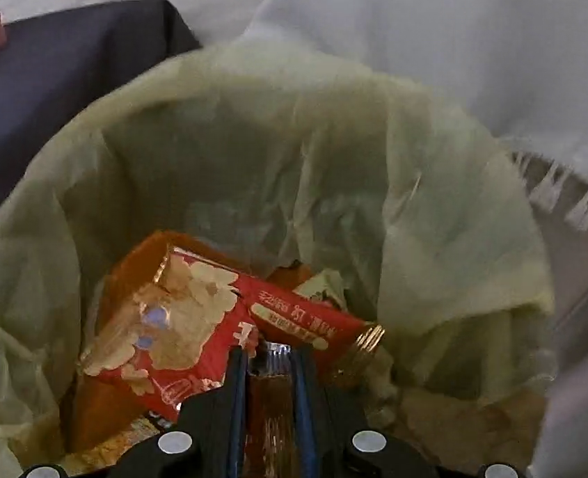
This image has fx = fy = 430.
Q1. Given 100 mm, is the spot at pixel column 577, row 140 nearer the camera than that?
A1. Nope

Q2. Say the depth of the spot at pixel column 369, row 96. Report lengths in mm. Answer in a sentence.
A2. The spot at pixel column 369, row 96 is at a depth of 160 mm.

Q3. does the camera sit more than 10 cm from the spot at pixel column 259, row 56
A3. Yep

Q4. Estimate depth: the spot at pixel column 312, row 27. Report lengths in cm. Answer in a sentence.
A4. The depth of the spot at pixel column 312, row 27 is 24.4 cm.

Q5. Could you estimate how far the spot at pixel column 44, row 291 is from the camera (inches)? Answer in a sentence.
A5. The distance between the lens and the spot at pixel column 44, row 291 is 6.3 in.

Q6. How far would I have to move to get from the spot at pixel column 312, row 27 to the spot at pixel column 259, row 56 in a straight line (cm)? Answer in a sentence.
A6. Taking depth into account, the spot at pixel column 312, row 27 and the spot at pixel column 259, row 56 are 9.6 cm apart.

